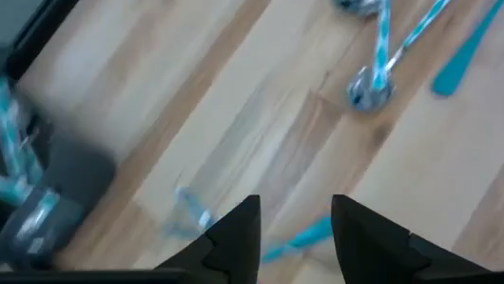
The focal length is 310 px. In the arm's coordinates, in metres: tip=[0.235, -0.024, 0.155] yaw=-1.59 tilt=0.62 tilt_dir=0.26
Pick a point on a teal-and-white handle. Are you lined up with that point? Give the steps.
Teal-and-white handle: pixel (380, 56)
Where the gripper would land if it went straight down: (318, 223)
Offset right in the image ≈ 0.061 m
Offset up in the image ≈ 0.144 m
Image right, in the arm's axes = (cos(yaw), sin(yaw)) = (cos(-1.59), sin(-1.59)) = (-0.019, -1.000)
Image up, in the arm's axes = (-sin(yaw), cos(yaw)) = (1.000, -0.019)
Move = offset right × image right + offset up × image up = 0.061 × (-0.019, -1.000) + 0.144 × (1.000, -0.019) = (0.143, -0.064) m
New position = tip + move = (0.235, -0.024) + (0.143, -0.064) = (0.378, -0.088) m
Length of the move = √(0.143² + (-0.064)²) = 0.157 m
Lined up (within 0.02 m)? 0.157 ≥ 0.02, so no
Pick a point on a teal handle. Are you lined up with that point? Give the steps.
Teal handle: pixel (448, 80)
Where the gripper would land if it went straight down: (318, 223)
Offset right in the image ≈ 0.118 m
Offset up in the image ≈ 0.121 m
Image right, in the arm's axes = (cos(yaw), sin(yaw)) = (cos(-1.59), sin(-1.59)) = (-0.019, -1.000)
Image up, in the arm's axes = (-sin(yaw), cos(yaw)) = (1.000, -0.019)
Move = offset right × image right + offset up × image up = 0.118 × (-0.019, -1.000) + 0.121 × (1.000, -0.019) = (0.119, -0.120) m
New position = tip + move = (0.235, -0.024) + (0.119, -0.120) = (0.354, -0.144) m
Length of the move = √(0.119² + (-0.120)²) = 0.169 m
Lined up (within 0.02 m)? 0.169 ≥ 0.02, so no
